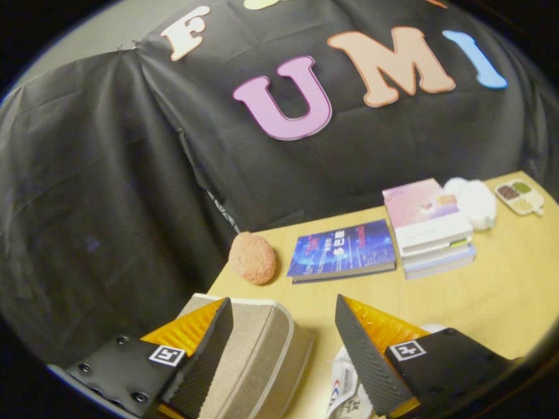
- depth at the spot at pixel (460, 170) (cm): 51
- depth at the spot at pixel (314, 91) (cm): 56
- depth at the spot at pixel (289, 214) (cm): 88
